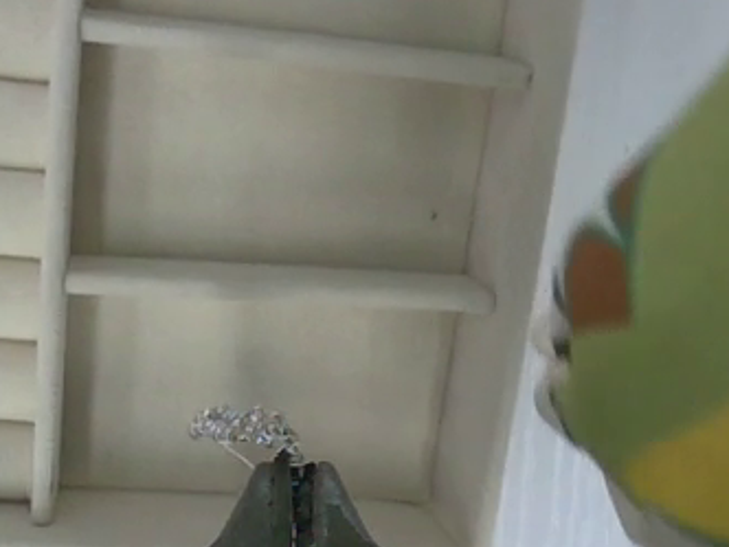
1. Say the depth of the point at (464, 418).
A) 19.3 cm B) 9.1 cm
A
2. Depth of the slotted tray located at (495, 284) from the viewer?
A) 64.9 cm B) 35.0 cm C) 18.8 cm D) 10.1 cm
C
3. What's the range from the camera to the point at (137, 106)?
A) 17.3 cm B) 121.1 cm C) 63.3 cm D) 33.1 cm
A
